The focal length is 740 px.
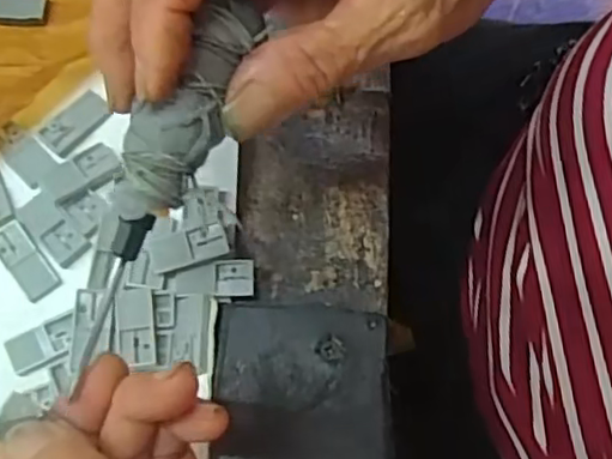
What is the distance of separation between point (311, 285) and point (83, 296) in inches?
3.17

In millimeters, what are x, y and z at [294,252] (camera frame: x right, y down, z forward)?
(-5, 9, 274)

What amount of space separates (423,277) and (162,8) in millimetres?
264

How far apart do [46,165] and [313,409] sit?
132 mm

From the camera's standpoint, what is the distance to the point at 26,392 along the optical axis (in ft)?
0.797

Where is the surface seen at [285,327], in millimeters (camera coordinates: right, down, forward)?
(-7, 34, 251)

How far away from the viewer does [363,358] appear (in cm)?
24.7

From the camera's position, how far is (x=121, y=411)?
198 mm

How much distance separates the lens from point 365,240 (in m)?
0.277

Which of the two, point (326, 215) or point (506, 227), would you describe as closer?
point (326, 215)

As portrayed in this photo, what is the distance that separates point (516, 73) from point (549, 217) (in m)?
0.135

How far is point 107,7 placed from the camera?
193mm

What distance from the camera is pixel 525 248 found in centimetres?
30.3

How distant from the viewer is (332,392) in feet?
0.798

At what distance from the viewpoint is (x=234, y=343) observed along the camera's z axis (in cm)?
24.7

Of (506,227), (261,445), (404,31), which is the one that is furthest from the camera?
(506,227)

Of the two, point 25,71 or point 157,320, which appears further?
point 25,71

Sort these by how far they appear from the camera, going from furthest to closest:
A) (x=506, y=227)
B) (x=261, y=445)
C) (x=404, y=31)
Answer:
1. (x=506, y=227)
2. (x=261, y=445)
3. (x=404, y=31)

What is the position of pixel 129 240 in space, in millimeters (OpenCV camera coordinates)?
(-48, 3, 202)

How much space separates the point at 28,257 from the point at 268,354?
0.093 metres

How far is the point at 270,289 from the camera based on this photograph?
267 mm

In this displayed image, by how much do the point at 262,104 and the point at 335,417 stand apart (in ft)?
0.348

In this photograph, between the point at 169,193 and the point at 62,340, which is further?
the point at 62,340
